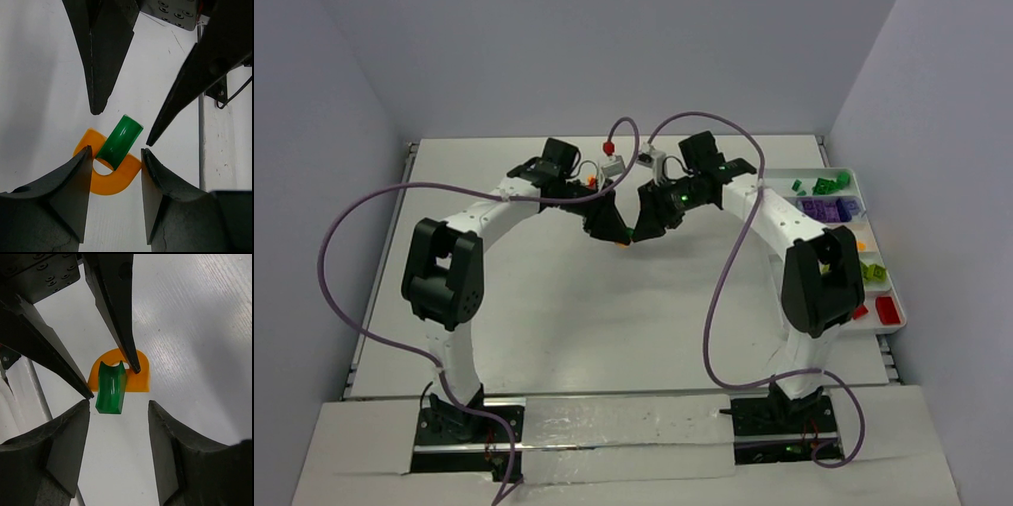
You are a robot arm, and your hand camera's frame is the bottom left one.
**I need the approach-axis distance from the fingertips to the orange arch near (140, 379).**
1.6cm

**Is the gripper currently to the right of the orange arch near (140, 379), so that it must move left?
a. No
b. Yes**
a.

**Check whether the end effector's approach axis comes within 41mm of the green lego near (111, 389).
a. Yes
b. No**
a.

